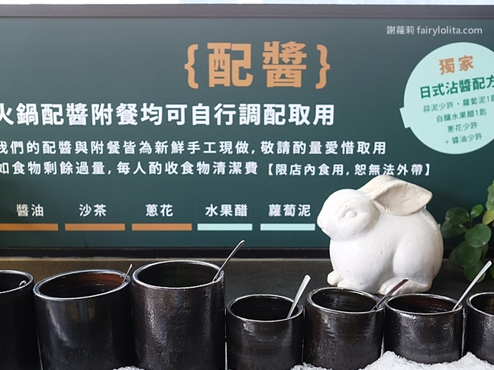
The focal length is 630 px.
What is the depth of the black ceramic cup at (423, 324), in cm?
95.7
